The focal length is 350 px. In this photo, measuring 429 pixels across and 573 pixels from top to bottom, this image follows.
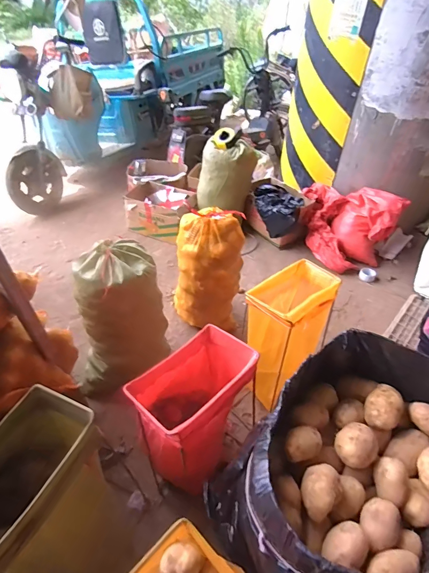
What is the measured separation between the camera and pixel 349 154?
2.319 metres

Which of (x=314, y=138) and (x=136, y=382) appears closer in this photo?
(x=136, y=382)

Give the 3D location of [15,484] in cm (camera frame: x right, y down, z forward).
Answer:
(-49.3, 49.1, 86.3)

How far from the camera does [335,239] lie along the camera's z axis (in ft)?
7.456

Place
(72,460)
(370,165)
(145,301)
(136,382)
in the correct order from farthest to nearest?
(370,165)
(145,301)
(136,382)
(72,460)

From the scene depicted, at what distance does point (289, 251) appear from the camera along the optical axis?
242.7 centimetres

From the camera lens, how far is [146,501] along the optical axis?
4.129ft

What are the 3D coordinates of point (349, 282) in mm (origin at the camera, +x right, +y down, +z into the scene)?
(877, -26, 2268)

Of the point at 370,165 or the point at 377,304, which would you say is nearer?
the point at 377,304

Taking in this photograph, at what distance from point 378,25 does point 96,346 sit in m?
2.187

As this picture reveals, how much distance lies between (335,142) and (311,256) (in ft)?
2.556

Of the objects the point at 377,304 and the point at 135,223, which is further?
the point at 135,223

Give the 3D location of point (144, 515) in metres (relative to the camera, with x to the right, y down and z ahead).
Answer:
(-0.249, 0.816, 1.241)

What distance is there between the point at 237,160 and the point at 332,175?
72.7 cm

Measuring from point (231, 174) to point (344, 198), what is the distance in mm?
779

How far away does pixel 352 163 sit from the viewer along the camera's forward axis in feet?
7.703

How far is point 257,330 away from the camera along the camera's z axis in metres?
1.392

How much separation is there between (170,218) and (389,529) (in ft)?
6.518

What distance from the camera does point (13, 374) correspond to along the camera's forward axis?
3.093 feet

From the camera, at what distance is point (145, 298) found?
1.357m

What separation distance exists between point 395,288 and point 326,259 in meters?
0.455

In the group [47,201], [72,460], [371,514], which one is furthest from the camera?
[47,201]

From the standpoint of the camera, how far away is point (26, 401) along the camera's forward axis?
2.798ft
